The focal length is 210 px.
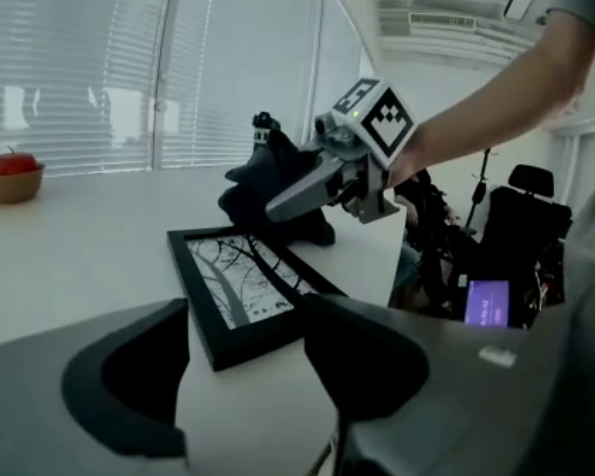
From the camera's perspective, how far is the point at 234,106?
725mm

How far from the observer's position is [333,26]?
116.3 cm

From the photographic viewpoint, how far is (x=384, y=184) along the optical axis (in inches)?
8.90

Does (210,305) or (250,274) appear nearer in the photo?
(210,305)

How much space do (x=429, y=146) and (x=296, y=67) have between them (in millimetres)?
1128

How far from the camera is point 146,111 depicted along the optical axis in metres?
0.445

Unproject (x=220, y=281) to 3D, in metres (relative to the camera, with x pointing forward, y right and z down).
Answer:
(0.172, -0.063, 0.038)

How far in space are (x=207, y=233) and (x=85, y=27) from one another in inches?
24.53

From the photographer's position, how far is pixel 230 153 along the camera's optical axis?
2.635 ft

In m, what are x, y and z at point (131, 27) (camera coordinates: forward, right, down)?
(0.282, -0.415, -0.562)

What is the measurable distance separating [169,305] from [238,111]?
892 millimetres

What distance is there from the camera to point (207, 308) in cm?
14.1

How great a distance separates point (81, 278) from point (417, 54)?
12.175 ft

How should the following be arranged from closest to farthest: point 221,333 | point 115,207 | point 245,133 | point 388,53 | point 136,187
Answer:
point 221,333
point 115,207
point 136,187
point 245,133
point 388,53

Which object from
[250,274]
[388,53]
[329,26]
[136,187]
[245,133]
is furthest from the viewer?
[388,53]

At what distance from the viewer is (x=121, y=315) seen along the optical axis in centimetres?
5.6

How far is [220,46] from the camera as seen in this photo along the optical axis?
547 mm

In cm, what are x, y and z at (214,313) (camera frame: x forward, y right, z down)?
(13.8, -5.4, 5.4)

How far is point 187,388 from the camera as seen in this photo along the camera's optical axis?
0.097 meters

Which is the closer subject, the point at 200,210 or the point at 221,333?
the point at 221,333

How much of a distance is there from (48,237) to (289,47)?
4.181 feet

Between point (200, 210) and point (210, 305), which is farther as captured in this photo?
point (200, 210)

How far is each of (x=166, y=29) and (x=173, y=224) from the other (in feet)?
2.110
